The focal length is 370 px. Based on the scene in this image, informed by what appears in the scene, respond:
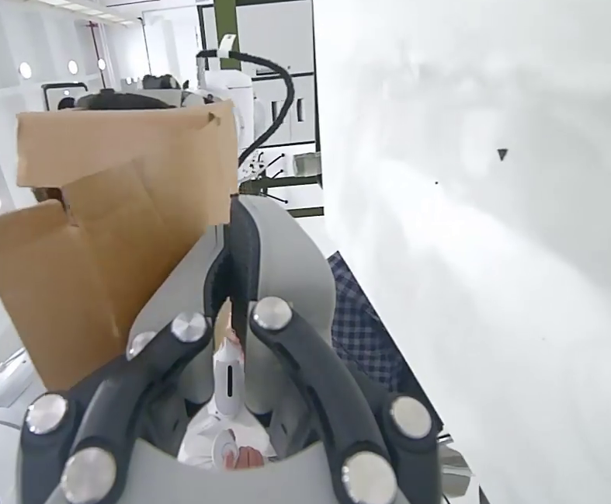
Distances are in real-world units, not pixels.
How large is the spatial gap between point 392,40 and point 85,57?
8199mm

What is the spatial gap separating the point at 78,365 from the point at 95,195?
0.172 feet

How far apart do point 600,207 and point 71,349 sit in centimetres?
22.2

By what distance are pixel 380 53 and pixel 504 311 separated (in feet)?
0.891

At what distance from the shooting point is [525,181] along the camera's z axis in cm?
22.2

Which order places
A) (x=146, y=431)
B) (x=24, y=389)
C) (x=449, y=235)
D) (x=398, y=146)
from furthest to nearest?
1. (x=24, y=389)
2. (x=398, y=146)
3. (x=449, y=235)
4. (x=146, y=431)

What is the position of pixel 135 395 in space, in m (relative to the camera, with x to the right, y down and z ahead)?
(-0.031, 0.027, 0.064)

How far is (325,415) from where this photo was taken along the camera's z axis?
0.229ft

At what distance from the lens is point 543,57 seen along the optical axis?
7.48 inches

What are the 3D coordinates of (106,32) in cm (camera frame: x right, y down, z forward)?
(-391.8, -433.7, 636.7)

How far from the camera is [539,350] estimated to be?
0.235 m

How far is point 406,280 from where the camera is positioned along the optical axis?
41.6 cm

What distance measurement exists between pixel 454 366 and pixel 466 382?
0.74 inches

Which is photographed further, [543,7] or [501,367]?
[501,367]

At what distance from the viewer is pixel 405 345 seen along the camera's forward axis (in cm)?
44.4

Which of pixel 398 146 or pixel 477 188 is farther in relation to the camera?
pixel 398 146

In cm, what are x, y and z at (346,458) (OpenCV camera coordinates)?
(0.6, 3.4, 6.3)

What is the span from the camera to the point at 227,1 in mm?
793

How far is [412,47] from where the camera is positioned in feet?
1.029

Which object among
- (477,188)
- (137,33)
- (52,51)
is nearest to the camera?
(477,188)

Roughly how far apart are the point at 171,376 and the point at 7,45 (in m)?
6.753

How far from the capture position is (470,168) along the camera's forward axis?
0.272 metres
